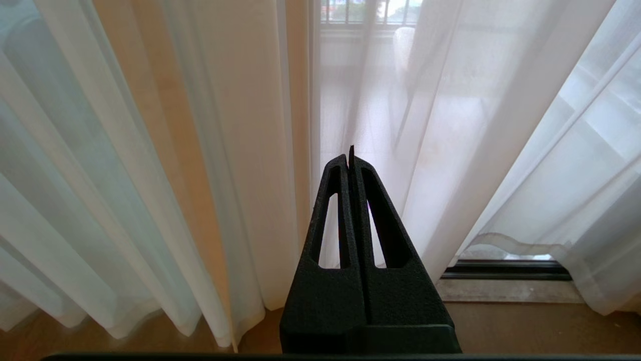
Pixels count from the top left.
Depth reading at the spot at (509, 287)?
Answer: 114.9 centimeters
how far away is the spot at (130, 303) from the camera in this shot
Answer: 100.3 centimeters
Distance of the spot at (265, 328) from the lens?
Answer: 102.9 centimeters
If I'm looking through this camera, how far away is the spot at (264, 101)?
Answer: 47.3 centimeters
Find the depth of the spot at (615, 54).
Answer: 57.0 centimeters
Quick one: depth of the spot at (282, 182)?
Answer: 60.4 centimeters
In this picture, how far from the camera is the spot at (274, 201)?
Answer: 66.0 centimeters
